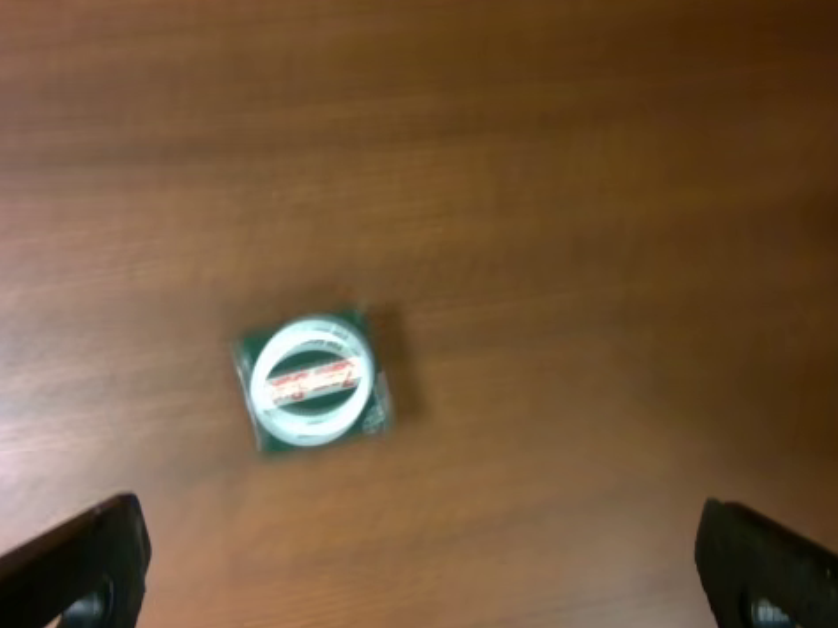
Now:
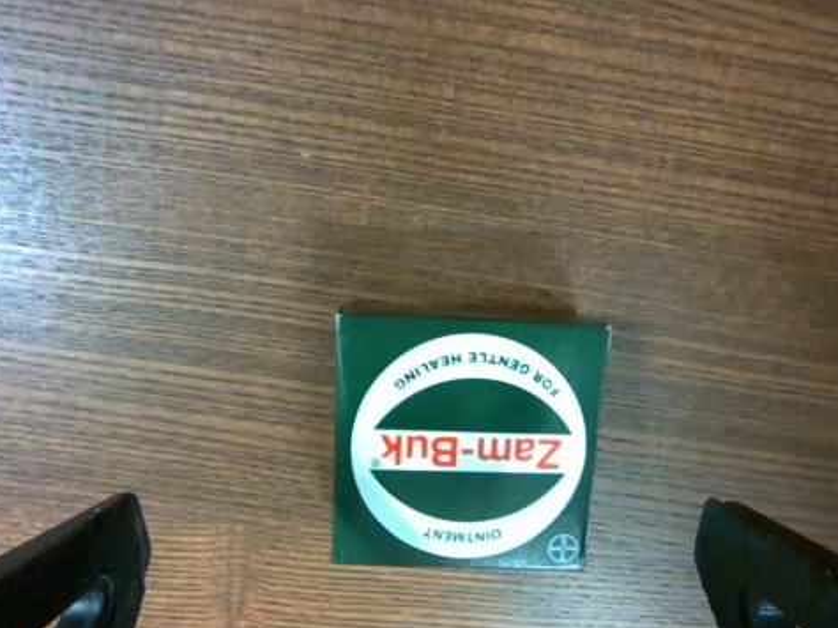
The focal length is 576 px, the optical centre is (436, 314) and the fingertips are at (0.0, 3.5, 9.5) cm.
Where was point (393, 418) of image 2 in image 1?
[272, 373]
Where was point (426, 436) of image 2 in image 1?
[290, 375]
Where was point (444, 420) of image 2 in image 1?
[296, 366]
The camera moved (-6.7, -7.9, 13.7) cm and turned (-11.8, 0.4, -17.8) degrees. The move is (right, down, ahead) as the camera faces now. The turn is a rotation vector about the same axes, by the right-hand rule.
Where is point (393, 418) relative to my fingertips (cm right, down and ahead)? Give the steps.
Same point in image 1: (272, 373)
Lens distortion: small
With the camera's turn undone = (272, 373) rotated by (11.8, -0.4, 17.8) degrees = (274, 201)
Parallax in y = 201 − 418 = -217 px
Pixels from centre = 201 − 314 = -113 px
Depth = (focal length × move down − pixels from centre × move ahead) ÷ parallax = (576 × (-7.9) − (-113) × 13.7) ÷ (-217) = (-4550.4 − (-1548.1)) ÷ (-217) = -3002.3 ÷ (-217) = 13.8 cm
Right of the camera = (x − centre x) × depth ÷ focal length = (393 − 436) × 13.8 ÷ 576 = -1.0 cm
Down from the camera = (y − centre y) × depth ÷ focal length = (418 − 314) × 13.8 ÷ 576 = 2.5 cm
Offset = (right, down, depth) − fingertips = (-1.0, 2.5, 13.8) − (0.0, 3.5, 9.5) = (-1.0, -1.0, 4.3) cm
Would closing now pinch that exact spot? no
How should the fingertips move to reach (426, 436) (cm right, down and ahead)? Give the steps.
Same point in image 1: (290, 375)
Lens distortion: small
With the camera's turn undone = (290, 375) rotated by (11.8, -0.4, 17.8) degrees = (291, 209)
Parallax in y = 209 − 436 = -227 px
Pixels from centre = 209 − 314 = -105 px
Depth = (focal length × move down − pixels from centre × move ahead) ÷ parallax = (576 × (-7.9) − (-105) × 13.7) ÷ (-227) = (-4550.4 − (-1438.5)) ÷ (-227) = -3111.9 ÷ (-227) = 13.7 cm
Right of the camera = (x − centre x) × depth ÷ focal length = (426 − 436) × 13.7 ÷ 576 = -0.2 cm
Down from the camera = (y − centre y) × depth ÷ focal length = (436 − 314) × 13.7 ÷ 576 = 2.9 cm
Offset = (right, down, depth) − fingertips = (-0.2, 2.9, 13.7) − (0.0, 3.5, 9.5) = (-0.2, -0.6, 4.2) cm
Would closing now pinch that exact spot? no
